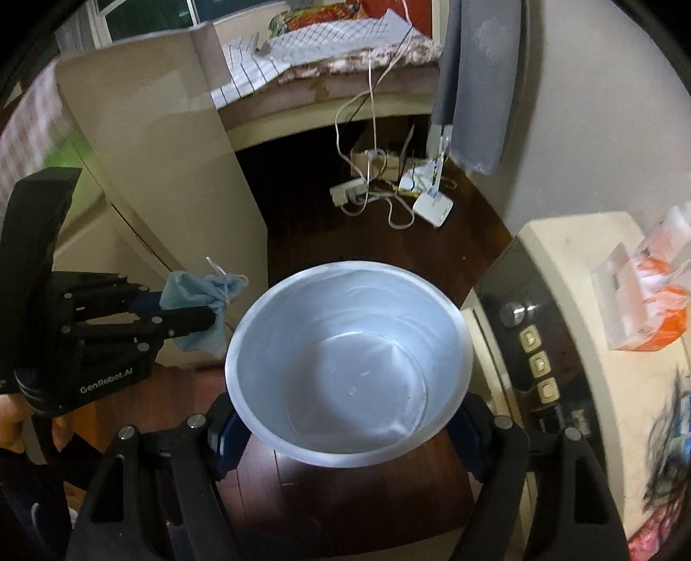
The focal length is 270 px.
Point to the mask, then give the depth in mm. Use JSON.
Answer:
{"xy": [190, 294], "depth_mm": 159}

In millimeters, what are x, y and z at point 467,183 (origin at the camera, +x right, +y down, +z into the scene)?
(427, -407, 824)

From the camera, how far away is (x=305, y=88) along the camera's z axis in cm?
61.0

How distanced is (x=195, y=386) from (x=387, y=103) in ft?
3.483

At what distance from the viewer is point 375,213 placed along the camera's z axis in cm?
85.8

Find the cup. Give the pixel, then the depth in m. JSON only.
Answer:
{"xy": [346, 367], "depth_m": 0.126}

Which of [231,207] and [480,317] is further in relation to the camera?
[231,207]

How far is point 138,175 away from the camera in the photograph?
22.7 cm

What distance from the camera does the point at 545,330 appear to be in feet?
0.742

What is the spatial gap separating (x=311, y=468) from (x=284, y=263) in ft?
1.923

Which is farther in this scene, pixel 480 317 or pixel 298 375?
pixel 480 317

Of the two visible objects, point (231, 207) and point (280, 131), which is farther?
point (280, 131)

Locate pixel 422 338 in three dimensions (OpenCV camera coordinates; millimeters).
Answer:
(34, 19, 117)

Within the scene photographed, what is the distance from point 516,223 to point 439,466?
671 millimetres

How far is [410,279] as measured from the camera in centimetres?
10.7

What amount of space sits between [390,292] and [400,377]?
41 millimetres

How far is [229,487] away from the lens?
19.24 inches

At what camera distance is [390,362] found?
12.5 centimetres

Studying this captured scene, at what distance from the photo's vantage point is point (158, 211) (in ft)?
0.904
